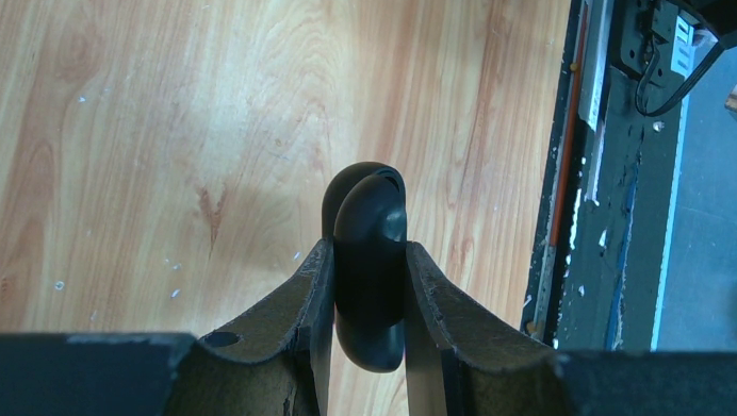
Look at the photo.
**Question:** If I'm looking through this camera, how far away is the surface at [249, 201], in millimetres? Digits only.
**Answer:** 204

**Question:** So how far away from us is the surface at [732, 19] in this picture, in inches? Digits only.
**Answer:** 7.6

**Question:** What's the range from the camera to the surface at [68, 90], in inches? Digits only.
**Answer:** 6.6

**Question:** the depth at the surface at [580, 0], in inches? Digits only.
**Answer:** 12.9

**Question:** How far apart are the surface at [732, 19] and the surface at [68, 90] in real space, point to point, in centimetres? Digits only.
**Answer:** 27.1

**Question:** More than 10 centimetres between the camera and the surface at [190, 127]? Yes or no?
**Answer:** Yes.

